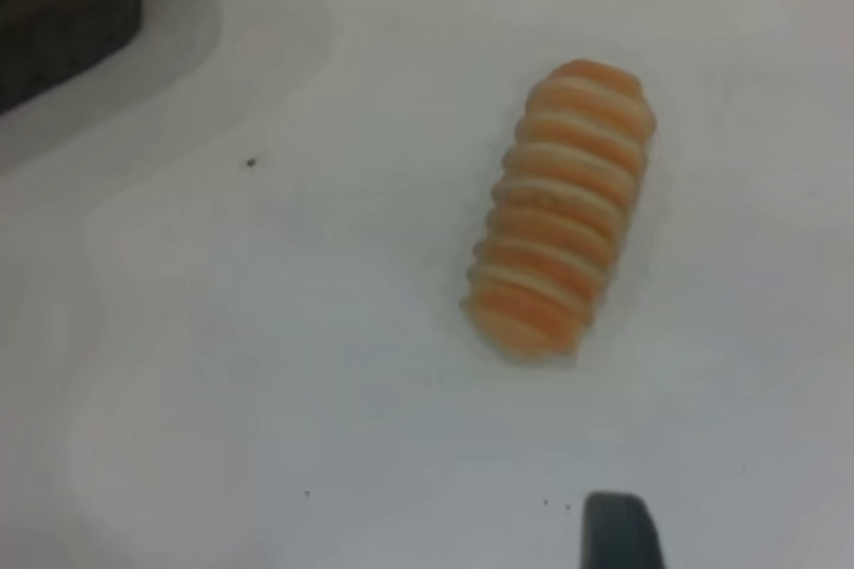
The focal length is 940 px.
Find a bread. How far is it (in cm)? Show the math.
Location: (560, 232)
Endpoints: (513, 355), (607, 65)
Size in the image = sqrt((607 - 513)^2 + (355 - 65)^2) = 305 px
Actual size ≈ 14.6 cm
Distance = focal length * actual size / size in the image = 940 * 14.6 / 305 = 45.0 cm
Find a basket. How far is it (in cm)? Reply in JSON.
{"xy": [47, 14], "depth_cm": 46.5}
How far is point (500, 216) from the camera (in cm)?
42.4
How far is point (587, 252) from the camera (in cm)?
41.2
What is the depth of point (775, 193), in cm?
45.4
